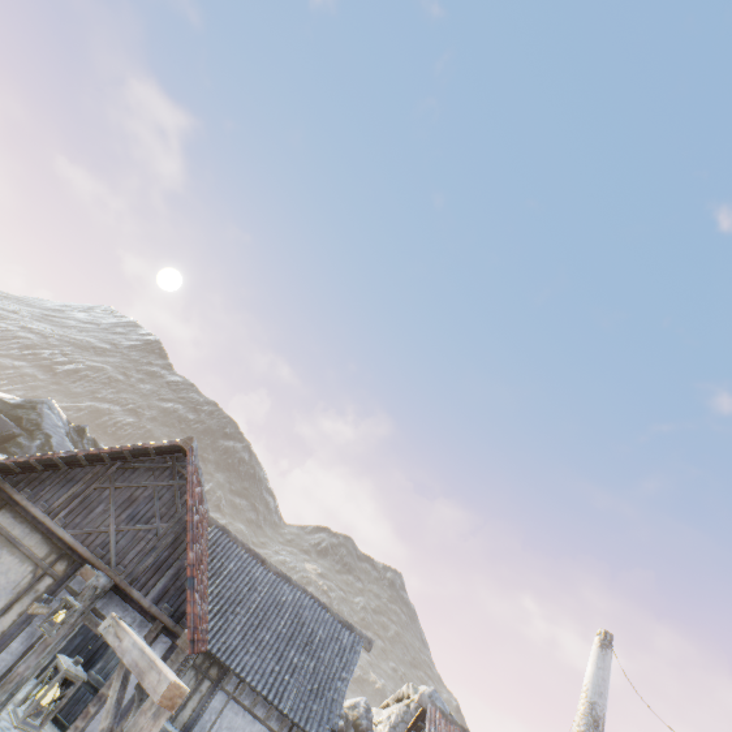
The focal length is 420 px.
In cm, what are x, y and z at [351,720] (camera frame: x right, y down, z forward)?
(-75, 1772, 2160)

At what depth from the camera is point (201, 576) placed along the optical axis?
10.8 metres

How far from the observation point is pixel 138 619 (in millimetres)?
8964

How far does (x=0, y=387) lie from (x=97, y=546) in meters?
90.2

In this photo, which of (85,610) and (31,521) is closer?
(85,610)

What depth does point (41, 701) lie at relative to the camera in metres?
4.21

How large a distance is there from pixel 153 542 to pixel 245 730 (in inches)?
291

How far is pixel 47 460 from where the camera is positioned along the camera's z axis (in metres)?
9.37

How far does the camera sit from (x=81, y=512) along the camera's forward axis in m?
9.46

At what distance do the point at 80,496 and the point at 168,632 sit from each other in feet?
11.6

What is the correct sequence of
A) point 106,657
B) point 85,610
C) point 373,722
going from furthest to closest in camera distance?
point 373,722 > point 106,657 > point 85,610

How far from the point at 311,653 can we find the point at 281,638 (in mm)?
1124

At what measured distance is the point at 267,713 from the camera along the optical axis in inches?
501

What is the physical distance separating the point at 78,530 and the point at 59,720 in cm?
553

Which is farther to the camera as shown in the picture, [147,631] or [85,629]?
[85,629]

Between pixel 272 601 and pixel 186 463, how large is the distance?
7485mm

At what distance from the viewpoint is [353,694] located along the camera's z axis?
6406cm

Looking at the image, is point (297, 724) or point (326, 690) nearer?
point (297, 724)

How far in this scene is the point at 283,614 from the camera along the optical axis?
14.8 m

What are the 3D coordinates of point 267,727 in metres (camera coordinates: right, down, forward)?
(-2.88, 10.55, 12.66)

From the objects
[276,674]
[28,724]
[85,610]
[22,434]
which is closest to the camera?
[28,724]

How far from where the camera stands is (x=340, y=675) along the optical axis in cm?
1411

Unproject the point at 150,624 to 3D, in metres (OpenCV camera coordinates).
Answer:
(-4.50, 5.39, 8.97)
